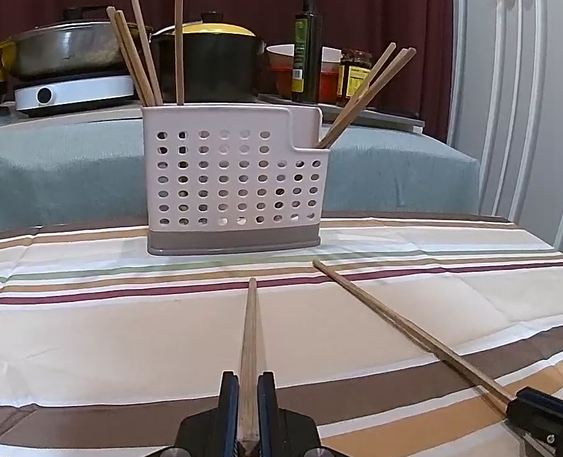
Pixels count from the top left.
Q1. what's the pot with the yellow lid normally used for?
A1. Cooking food

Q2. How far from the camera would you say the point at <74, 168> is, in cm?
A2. about 51.5 cm

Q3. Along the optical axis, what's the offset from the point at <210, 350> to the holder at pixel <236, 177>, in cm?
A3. about 12.4 cm

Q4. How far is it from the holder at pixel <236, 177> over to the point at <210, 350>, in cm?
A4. about 17.9 cm

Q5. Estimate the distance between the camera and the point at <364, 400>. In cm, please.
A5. about 20.4 cm

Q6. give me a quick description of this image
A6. A black gripper holds a wooden stick over a striped tablecloth, with a perforated plastic holder containing more sticks ahead and pots and bottles in the background.

